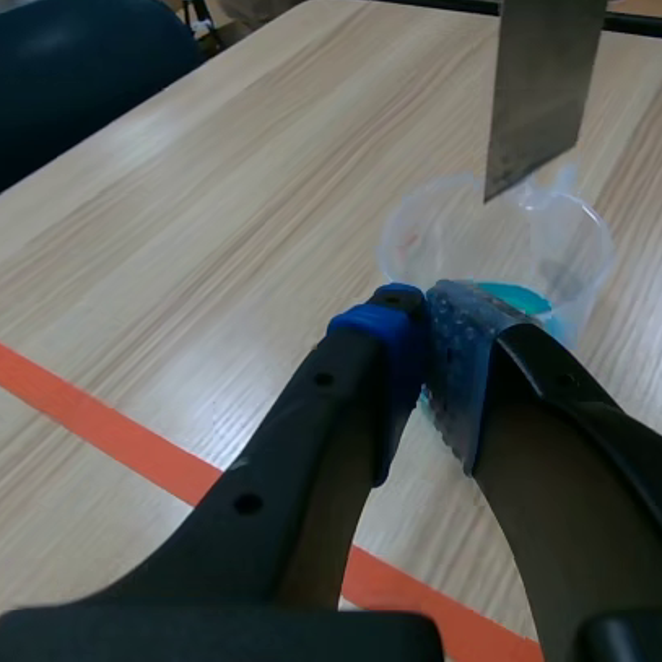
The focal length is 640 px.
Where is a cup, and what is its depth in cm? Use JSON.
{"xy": [534, 246], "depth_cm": 31.3}
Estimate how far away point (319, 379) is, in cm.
8.4
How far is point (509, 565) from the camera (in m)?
0.251
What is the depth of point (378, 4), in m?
0.702
